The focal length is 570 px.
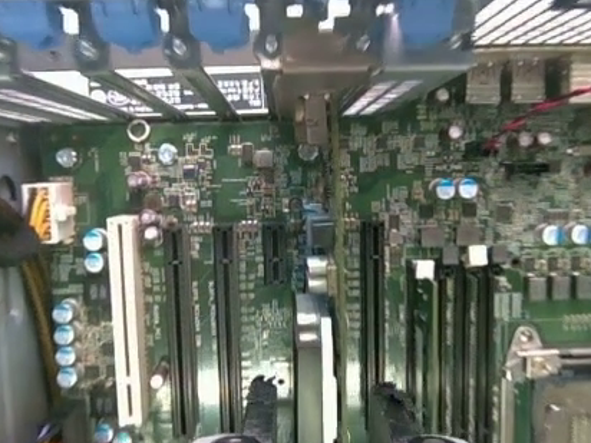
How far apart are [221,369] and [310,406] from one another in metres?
0.08

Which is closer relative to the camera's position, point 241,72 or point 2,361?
point 241,72

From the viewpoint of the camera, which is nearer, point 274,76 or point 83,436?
point 274,76

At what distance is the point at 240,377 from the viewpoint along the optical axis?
0.795ft

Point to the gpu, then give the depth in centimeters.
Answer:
(313, 422), 16.6 centimeters

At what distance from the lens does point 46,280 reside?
0.765 feet

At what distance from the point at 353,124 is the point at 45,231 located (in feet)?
0.42

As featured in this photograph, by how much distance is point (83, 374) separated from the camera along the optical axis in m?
0.24

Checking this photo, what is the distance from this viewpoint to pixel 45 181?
234 mm

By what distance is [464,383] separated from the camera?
0.24m

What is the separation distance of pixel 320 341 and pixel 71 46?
10.5 cm

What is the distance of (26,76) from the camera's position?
0.13 metres

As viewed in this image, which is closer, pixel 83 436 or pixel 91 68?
pixel 91 68

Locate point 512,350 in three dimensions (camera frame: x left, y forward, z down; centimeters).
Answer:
(-9.5, 24.4, 5.6)

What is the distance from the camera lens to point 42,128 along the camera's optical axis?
0.23 metres

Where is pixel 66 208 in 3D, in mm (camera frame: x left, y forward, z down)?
(90, 222, -5)

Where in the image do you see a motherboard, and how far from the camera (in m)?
[442, 250], 0.224 m

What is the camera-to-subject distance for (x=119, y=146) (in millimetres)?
234

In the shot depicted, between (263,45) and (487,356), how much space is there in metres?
0.18
